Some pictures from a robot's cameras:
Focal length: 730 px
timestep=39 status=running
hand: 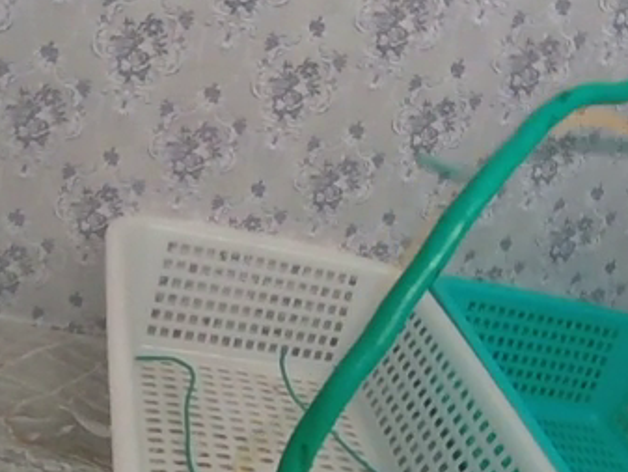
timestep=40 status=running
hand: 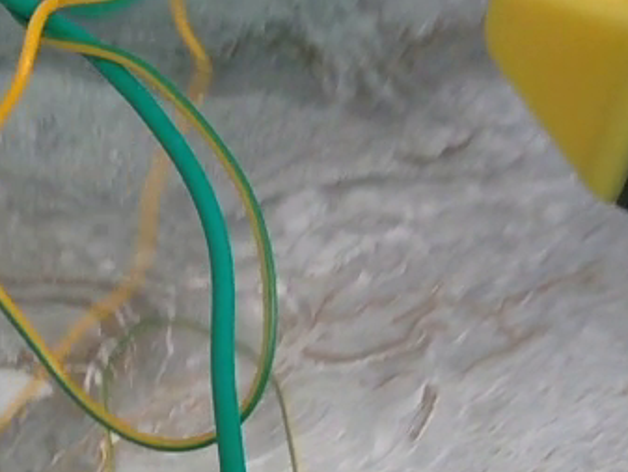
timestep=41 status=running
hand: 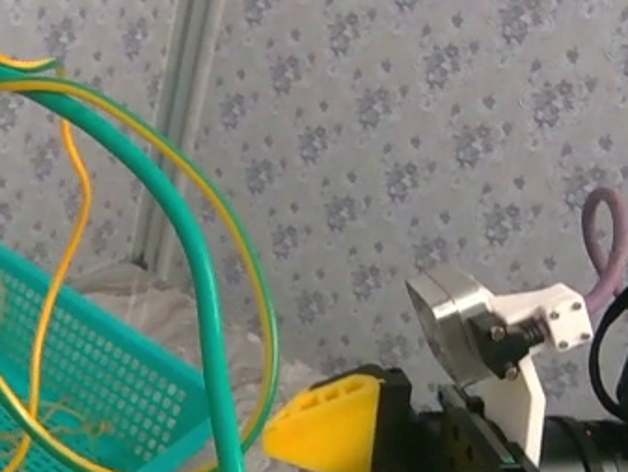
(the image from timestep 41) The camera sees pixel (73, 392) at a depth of 25.7 in.
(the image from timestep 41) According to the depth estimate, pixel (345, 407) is 14.1 in from the camera.
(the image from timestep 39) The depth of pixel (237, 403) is 21.7 in.
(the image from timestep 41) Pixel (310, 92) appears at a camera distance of 33.4 in.
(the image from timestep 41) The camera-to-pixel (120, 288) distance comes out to 35.0 in.
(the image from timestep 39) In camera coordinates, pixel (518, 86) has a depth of 23.1 in.
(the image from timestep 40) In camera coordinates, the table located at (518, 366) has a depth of 11.7 in.
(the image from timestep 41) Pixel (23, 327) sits 26.6 in from the camera.
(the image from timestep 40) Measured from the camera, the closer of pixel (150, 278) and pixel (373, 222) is pixel (150, 278).
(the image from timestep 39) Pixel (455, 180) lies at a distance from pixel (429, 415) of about 7.6 in.
